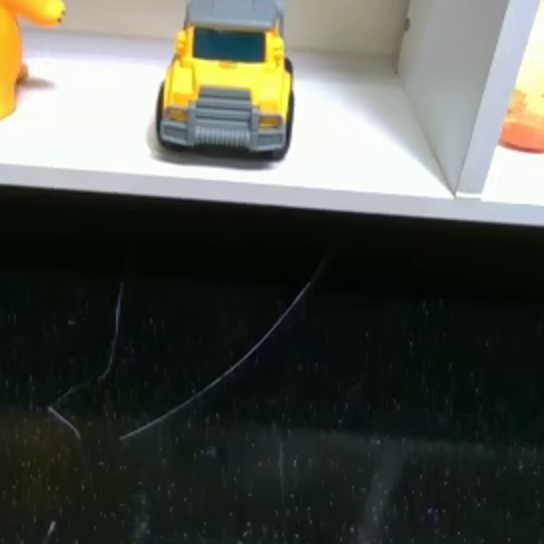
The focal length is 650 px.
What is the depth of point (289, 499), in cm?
26.5
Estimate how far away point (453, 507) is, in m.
0.27
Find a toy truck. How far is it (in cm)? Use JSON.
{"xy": [227, 101], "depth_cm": 27.9}
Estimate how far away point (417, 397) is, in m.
0.32
